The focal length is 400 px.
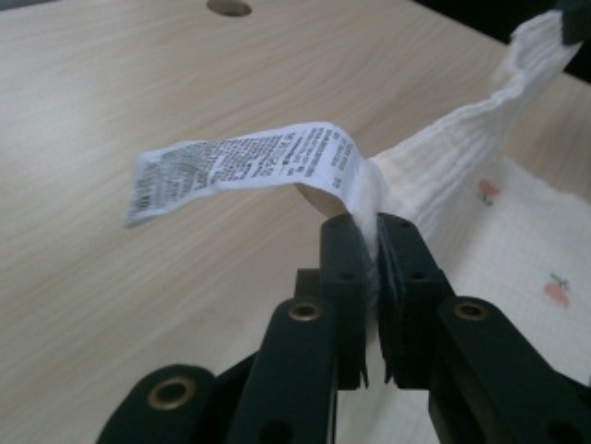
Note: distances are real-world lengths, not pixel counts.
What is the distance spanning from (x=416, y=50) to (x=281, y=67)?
175 mm

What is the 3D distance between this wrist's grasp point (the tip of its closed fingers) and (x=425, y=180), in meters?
0.063

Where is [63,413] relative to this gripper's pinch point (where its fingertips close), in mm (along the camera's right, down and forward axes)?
(-116, 73, 64)

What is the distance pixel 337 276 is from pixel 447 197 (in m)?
0.104

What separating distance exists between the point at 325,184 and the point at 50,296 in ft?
0.582

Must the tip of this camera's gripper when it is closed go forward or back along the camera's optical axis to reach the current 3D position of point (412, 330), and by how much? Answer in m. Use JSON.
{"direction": "back", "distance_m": 0.037}

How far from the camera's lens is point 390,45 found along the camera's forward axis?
0.452 meters

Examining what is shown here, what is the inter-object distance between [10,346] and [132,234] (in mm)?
77

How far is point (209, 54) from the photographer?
37.8cm

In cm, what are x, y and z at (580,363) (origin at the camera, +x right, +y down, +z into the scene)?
(16.6, 8.2, 21.9)

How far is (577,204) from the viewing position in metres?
0.311

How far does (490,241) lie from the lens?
0.272 m

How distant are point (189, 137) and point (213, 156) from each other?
0.192m

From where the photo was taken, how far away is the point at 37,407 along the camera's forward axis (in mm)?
176

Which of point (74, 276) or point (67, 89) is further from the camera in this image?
point (67, 89)

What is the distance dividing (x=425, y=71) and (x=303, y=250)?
0.287 meters

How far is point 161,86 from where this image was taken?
13.23 inches

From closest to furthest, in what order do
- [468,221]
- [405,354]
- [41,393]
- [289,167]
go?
[405,354], [289,167], [41,393], [468,221]

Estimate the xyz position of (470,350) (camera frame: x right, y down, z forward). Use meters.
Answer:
(0.027, 0.020, 0.059)

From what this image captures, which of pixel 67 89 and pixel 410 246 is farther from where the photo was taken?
pixel 67 89

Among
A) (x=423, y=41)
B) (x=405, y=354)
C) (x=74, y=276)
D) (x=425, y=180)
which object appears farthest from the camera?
(x=423, y=41)

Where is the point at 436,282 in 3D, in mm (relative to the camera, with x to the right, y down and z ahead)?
(27, 11, 74)

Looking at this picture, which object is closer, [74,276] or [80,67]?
[74,276]

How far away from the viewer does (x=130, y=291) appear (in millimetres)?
215

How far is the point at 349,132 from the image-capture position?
33.2 centimetres

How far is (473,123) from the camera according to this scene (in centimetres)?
18.2

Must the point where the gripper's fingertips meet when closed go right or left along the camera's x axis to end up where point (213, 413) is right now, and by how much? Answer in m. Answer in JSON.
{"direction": "left", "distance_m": 0.030}
